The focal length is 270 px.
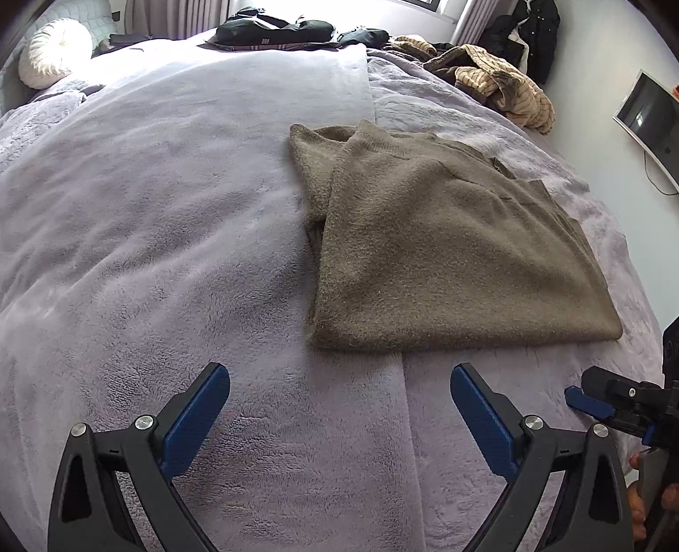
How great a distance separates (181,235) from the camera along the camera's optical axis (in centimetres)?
16.1

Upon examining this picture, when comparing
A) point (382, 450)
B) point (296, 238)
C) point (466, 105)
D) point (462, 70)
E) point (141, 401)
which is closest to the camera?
point (141, 401)

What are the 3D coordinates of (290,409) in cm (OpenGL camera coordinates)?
(-2.5, -6.8, -12.4)

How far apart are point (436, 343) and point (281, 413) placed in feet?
0.33

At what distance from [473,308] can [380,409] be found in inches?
4.06

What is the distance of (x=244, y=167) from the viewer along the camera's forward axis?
21.7cm

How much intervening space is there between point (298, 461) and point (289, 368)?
0.166ft

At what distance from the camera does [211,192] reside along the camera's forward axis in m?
0.19

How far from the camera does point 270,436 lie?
0.372 feet

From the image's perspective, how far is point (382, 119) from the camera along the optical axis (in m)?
0.35

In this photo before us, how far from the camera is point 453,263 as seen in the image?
20.2 cm

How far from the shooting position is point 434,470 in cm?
11.7

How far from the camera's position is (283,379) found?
0.13 meters

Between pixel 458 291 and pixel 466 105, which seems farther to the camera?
pixel 466 105

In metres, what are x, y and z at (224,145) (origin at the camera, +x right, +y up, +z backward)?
(-0.112, 0.129, -0.227)

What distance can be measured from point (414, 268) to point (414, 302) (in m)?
0.03

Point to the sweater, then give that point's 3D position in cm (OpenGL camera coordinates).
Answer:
(448, 260), at (8.6, 1.3, -20.2)

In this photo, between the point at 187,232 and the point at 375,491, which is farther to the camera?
the point at 187,232
